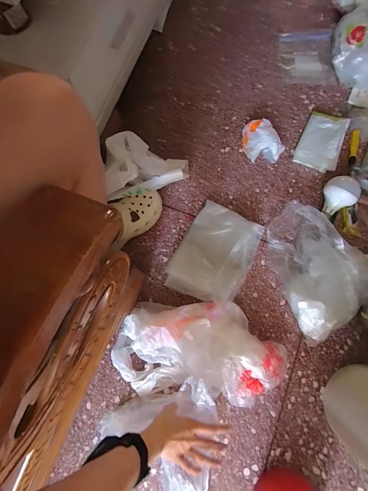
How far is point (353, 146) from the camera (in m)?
0.781
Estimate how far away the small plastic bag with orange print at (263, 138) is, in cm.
79.2
